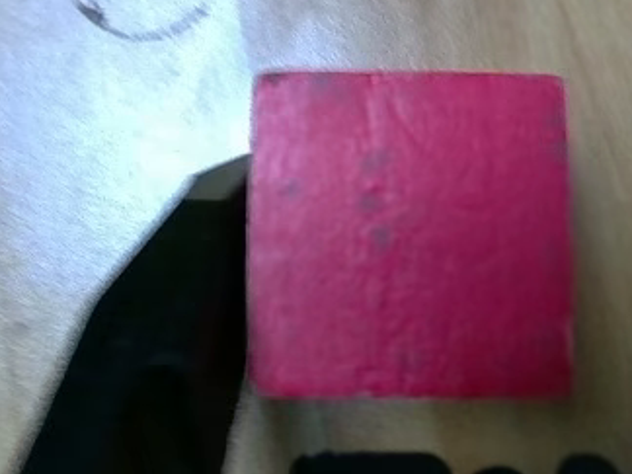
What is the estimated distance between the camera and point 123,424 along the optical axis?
76mm

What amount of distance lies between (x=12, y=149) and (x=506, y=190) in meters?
0.089

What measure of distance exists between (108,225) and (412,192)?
0.207 ft

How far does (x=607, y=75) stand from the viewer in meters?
0.129

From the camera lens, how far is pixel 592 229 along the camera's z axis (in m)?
0.129

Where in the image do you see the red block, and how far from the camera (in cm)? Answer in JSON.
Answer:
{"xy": [410, 235], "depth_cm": 9.6}

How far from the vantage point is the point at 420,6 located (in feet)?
0.438

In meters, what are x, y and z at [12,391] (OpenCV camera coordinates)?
(-0.049, 0.025, 0.135)

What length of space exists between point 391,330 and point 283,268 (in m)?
0.015

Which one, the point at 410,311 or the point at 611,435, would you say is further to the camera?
the point at 611,435

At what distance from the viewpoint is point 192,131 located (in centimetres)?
13.7

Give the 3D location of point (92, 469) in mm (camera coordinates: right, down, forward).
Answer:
(-19, 20, 71)

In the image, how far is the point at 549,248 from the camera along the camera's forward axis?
94 mm

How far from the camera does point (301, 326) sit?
0.096m

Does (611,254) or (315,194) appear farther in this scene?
(611,254)

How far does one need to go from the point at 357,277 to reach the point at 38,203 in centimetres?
6.8

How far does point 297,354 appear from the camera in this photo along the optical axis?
0.096m
